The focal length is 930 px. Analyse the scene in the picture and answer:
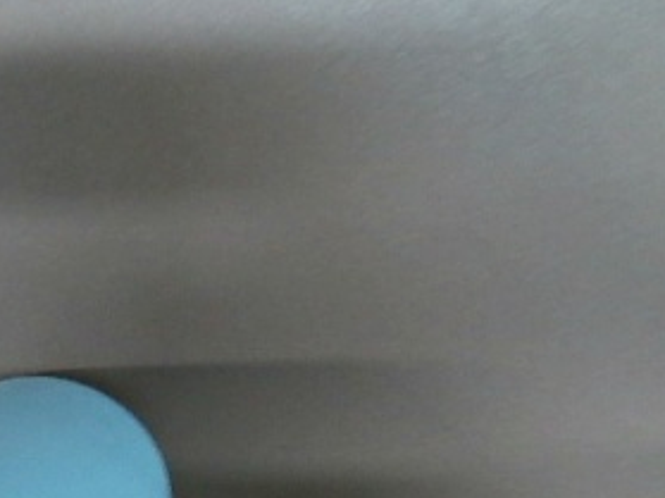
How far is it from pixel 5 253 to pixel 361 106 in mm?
81

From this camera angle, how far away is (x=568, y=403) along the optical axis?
20.7 centimetres

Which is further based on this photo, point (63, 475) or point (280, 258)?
point (280, 258)

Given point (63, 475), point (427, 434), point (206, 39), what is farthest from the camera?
point (427, 434)

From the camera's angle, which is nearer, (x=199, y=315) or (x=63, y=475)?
(x=63, y=475)

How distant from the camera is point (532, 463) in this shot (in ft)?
0.689

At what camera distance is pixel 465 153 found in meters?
0.194

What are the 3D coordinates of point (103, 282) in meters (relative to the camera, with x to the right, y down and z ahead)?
(-0.049, 0.007, 0.196)

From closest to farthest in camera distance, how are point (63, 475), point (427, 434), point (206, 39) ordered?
point (63, 475)
point (206, 39)
point (427, 434)

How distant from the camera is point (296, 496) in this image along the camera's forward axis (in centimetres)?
20.9

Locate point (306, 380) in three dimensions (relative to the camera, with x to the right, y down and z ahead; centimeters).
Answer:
(-0.6, 2.9, 20.3)

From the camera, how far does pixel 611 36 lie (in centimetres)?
19.1

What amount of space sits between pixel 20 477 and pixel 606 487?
5.24 inches

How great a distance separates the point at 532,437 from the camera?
8.21 inches

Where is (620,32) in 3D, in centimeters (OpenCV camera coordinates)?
(5.4, -4.1, 19.1)

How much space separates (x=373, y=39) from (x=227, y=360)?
73 mm

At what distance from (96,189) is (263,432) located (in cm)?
6.5

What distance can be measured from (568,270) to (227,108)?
0.078 metres

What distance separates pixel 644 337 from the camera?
205 mm

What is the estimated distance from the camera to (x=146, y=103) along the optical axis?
18.8cm

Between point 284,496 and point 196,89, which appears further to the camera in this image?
point 284,496

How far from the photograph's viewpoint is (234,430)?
0.672ft

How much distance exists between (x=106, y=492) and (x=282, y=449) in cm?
5.7
